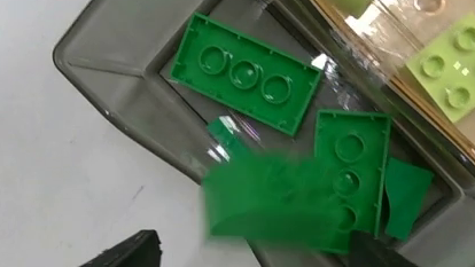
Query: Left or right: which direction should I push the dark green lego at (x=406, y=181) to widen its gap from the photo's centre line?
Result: right
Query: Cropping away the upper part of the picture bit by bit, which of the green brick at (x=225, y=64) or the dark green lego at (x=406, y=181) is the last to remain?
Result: the dark green lego
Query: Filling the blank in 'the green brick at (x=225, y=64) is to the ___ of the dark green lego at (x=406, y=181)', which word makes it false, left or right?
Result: right
